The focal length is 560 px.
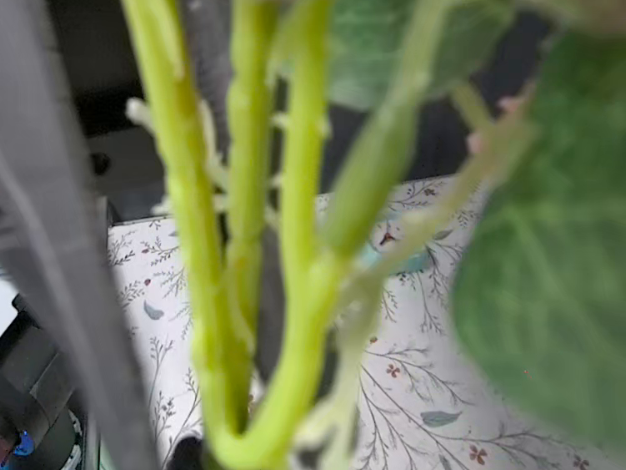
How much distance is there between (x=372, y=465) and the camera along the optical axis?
0.49 m

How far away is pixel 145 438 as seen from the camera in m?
0.07

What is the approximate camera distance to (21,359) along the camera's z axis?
13.88 inches

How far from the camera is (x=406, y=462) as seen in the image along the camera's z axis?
1.606ft

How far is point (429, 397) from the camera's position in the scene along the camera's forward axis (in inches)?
20.93
